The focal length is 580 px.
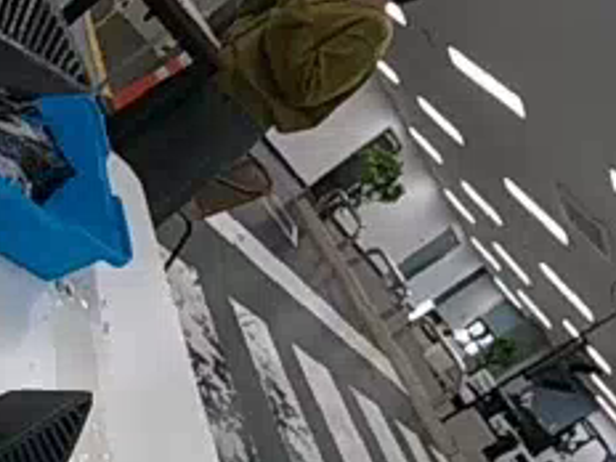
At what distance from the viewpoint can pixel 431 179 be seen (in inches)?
242.64

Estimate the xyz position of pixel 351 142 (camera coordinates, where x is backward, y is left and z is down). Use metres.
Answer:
(-6.156, -0.460, -0.944)

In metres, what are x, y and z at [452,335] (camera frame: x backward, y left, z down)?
(-6.169, -1.538, 1.121)

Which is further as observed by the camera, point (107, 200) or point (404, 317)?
point (404, 317)

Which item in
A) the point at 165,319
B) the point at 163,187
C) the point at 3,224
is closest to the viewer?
the point at 3,224

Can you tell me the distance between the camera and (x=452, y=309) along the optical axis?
242.50 inches

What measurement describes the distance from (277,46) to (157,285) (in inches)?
36.64

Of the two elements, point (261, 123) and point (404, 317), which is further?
point (404, 317)

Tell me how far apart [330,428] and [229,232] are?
1.722 metres

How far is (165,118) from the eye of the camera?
5.146 feet

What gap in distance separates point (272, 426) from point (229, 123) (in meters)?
1.727

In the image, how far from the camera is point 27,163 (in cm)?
60.7

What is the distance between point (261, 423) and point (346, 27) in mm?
1903

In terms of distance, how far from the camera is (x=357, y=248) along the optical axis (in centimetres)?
621.0

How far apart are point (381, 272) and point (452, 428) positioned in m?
1.881

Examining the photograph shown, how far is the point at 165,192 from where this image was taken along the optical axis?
1.634 metres

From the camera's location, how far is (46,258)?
0.500m

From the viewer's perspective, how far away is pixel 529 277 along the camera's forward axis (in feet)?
20.375

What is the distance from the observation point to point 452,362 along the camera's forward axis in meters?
6.178

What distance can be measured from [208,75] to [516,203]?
524.4 centimetres

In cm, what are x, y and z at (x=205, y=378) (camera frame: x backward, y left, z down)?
(-250.8, 44.9, 64.6)

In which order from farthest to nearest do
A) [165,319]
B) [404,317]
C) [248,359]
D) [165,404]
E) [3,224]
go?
[404,317]
[248,359]
[165,319]
[165,404]
[3,224]

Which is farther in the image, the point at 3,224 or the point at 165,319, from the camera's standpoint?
the point at 165,319
